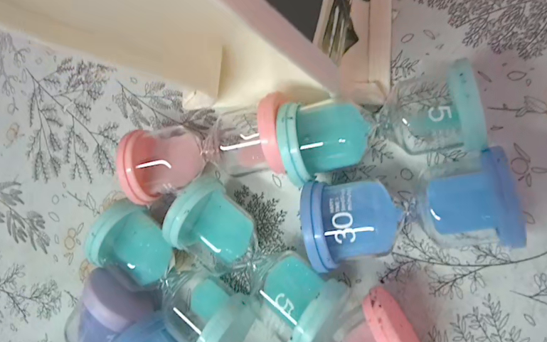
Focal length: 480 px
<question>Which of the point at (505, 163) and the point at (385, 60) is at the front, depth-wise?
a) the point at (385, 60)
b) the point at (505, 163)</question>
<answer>b</answer>
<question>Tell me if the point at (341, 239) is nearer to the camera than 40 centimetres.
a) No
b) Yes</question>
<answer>b</answer>
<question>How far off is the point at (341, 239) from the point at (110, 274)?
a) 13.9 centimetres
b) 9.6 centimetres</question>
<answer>a</answer>
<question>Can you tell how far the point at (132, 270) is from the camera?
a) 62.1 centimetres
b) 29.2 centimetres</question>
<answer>b</answer>
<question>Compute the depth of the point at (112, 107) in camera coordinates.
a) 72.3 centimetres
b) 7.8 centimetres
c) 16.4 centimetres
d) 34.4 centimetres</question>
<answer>d</answer>
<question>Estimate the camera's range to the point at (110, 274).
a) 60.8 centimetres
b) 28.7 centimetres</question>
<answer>b</answer>
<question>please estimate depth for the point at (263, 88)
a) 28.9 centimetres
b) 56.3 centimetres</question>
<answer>a</answer>
